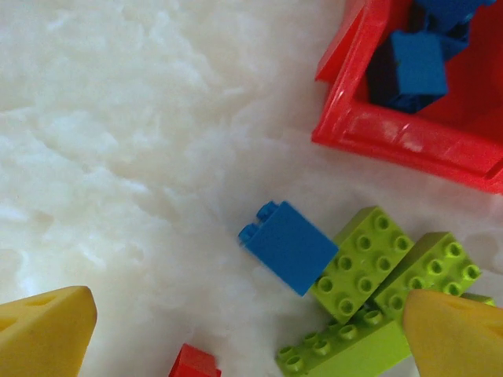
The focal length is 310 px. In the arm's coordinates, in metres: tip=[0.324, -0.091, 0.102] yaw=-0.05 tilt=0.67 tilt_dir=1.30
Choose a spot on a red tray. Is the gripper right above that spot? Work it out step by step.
Red tray: pixel (451, 140)
Where the gripper would land: (221, 279)
Gap right in the image ≈ 0.118 m
Gap up in the image ≈ 0.075 m
Image right, in the arm's axes = (cos(yaw), sin(yaw)) = (cos(-0.05), sin(-0.05)) = (0.999, -0.050)
Image up, in the arm's axes = (-sin(yaw), cos(yaw)) = (0.050, 0.999)
Move = gap right × image right + gap up × image up = 0.118 × (0.999, -0.050) + 0.075 × (0.050, 0.999) = (0.122, 0.069) m
Goal = tip + move = (0.324, -0.091) + (0.122, 0.069) = (0.446, -0.022) m
Distance to move = √(0.122² + 0.069²) = 0.140 m
Lined up (within 0.02 m)? 0.140 ≥ 0.02, so no
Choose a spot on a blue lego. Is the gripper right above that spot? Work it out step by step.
Blue lego: pixel (285, 241)
Where the gripper would land: (221, 279)
Gap right in the image ≈ 0.029 m
Gap up in the image ≈ 0.020 m
Image right, in the arm's axes = (cos(yaw), sin(yaw)) = (cos(-0.05), sin(-0.05)) = (0.999, -0.050)
Image up, in the arm's axes = (-sin(yaw), cos(yaw)) = (0.050, 0.999)
Move = gap right × image right + gap up × image up = 0.029 × (0.999, -0.050) + 0.020 × (0.050, 0.999) = (0.030, 0.019) m
Goal = tip + move = (0.324, -0.091) + (0.030, 0.019) = (0.354, -0.072) m
Distance to move = √(0.030² + 0.019²) = 0.036 m
Lined up (within 0.02 m)? 0.036 ≥ 0.02, so no
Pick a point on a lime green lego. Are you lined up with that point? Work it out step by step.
Lime green lego: pixel (372, 243)
Where the gripper would land: (221, 279)
Gap right in the image ≈ 0.083 m
Gap up in the image ≈ 0.020 m
Image right, in the arm's axes = (cos(yaw), sin(yaw)) = (cos(-0.05), sin(-0.05)) = (0.999, -0.050)
Image up, in the arm's axes = (-sin(yaw), cos(yaw)) = (0.050, 0.999)
Move = gap right × image right + gap up × image up = 0.083 × (0.999, -0.050) + 0.020 × (0.050, 0.999) = (0.084, 0.016) m
Goal = tip + move = (0.324, -0.091) + (0.084, 0.016) = (0.408, -0.075) m
Distance to move = √(0.084² + 0.016²) = 0.086 m
Lined up (within 0.02 m)? 0.086 ≥ 0.02, so no
